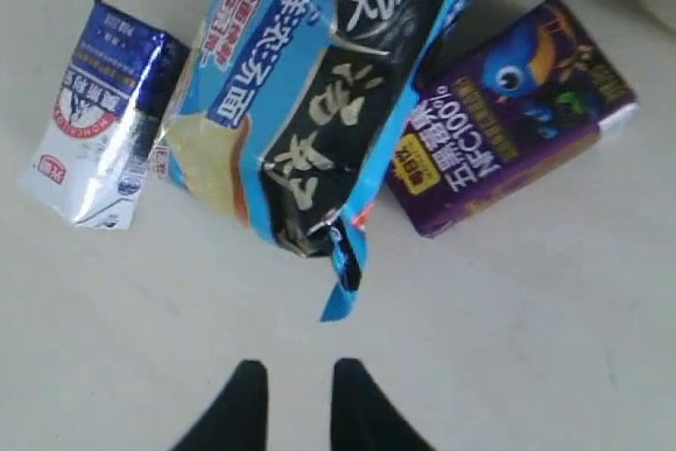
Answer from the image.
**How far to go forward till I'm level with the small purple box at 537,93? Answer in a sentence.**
Counting only the direction the gripper points, the small purple box at 537,93 is ahead of the jaw tips by 10.8 centimeters.

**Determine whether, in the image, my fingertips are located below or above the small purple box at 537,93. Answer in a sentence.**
In the image, the fingertips are below the small purple box at 537,93.

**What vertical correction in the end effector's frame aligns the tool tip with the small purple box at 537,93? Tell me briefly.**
Go 5.1 centimeters up.

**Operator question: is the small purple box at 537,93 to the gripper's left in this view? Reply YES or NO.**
NO

